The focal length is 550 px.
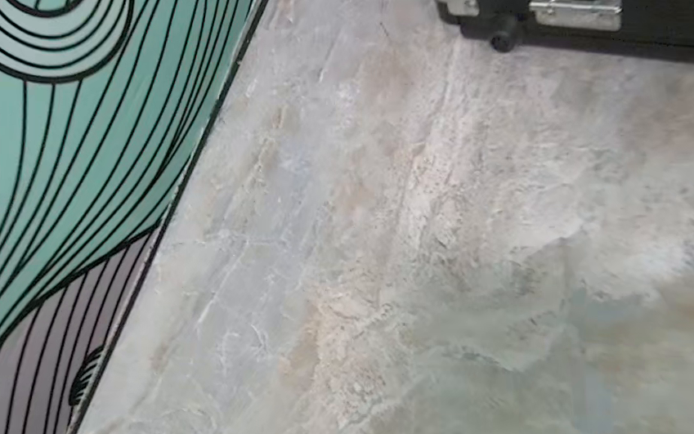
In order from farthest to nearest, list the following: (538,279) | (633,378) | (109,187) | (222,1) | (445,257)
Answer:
(222,1), (109,187), (445,257), (538,279), (633,378)

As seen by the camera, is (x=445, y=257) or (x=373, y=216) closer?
(x=445, y=257)

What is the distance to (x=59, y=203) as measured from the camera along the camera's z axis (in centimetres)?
29.4

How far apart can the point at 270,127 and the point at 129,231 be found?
100mm

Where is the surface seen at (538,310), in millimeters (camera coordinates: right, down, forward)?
(71, 33, 196)

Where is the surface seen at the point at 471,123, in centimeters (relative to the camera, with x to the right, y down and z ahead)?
(5.5, -3.7, 24.6)

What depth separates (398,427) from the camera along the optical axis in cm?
19.9

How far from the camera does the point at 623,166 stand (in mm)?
206

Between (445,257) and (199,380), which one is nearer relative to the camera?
(445,257)

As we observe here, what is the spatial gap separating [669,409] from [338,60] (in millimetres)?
223

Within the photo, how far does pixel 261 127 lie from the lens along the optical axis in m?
0.313

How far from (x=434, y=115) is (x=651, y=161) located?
3.72 inches

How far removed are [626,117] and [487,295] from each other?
85 mm

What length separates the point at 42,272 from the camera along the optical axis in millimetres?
288

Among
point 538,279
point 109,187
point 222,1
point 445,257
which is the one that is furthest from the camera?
point 222,1

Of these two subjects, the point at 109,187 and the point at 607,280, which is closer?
the point at 607,280

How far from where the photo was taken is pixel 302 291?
0.247 metres

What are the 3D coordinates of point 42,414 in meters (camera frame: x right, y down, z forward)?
(-0.160, 0.099, 0.290)

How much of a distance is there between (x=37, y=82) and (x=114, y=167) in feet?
0.174

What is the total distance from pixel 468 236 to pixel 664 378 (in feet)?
0.282

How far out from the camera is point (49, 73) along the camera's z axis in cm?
28.9

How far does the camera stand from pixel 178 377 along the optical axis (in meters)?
0.261

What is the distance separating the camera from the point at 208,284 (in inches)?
10.96
